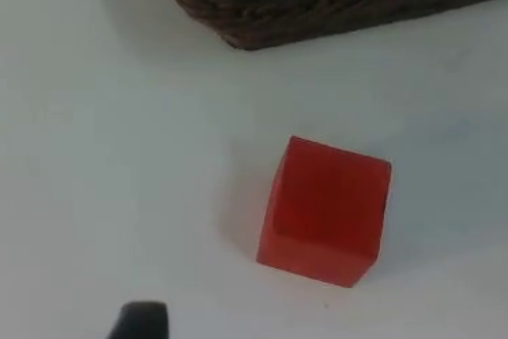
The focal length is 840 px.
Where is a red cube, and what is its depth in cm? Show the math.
Position in the image: (324, 211)
Opposite edges: (310, 277), (343, 150)
Span in pixels = √((343 - 310)² + (277 - 150)²) = 131 px
True span ≈ 6.5 cm
Distance = focal length · true span / span in pixels = 840 · 6.5 / 131 = 41.7 cm
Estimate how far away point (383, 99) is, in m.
0.465
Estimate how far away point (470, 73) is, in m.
0.476
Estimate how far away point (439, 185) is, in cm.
44.4
